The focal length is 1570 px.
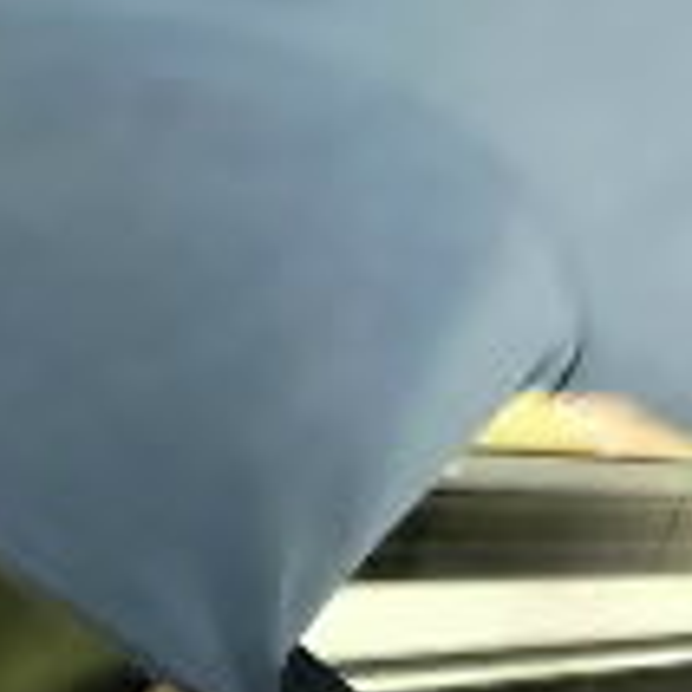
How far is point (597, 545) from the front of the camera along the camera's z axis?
1.745 ft

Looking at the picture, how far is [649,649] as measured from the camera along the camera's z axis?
58.0 centimetres

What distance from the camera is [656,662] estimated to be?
1.917ft

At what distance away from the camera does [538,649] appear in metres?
0.532

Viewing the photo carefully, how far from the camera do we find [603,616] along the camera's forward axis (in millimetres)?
551

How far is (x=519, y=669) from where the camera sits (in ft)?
1.734

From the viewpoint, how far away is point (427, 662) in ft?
1.625

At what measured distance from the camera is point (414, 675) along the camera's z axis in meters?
0.493

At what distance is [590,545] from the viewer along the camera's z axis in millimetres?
530
